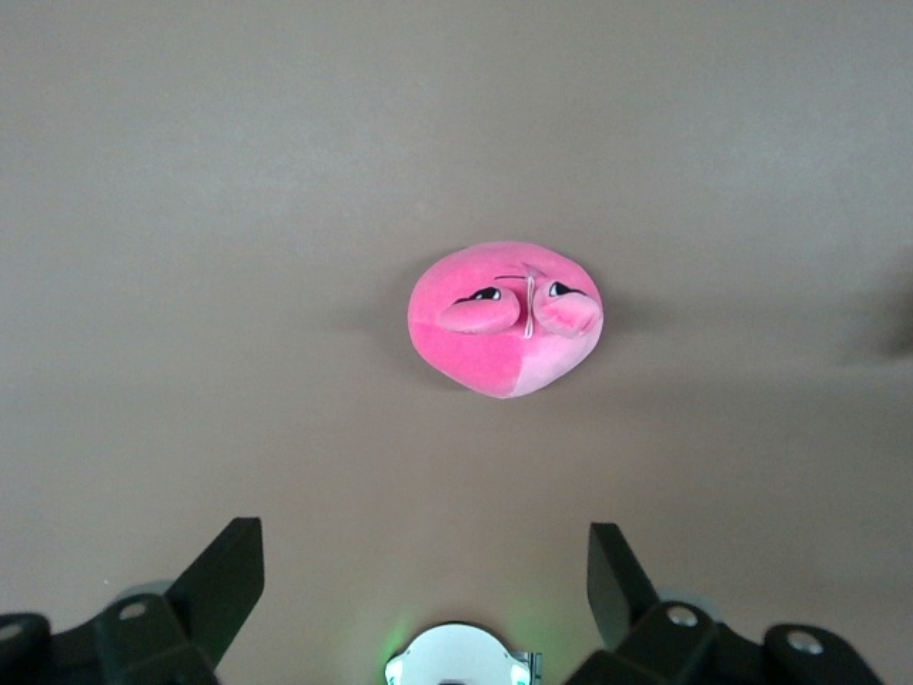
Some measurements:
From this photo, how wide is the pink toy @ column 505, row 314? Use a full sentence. The real-world width of the pink toy @ column 505, row 314 is close to 0.166 meters.
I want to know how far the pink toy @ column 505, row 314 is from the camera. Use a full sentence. The distance between the lens and the pink toy @ column 505, row 314 is 0.412 meters.
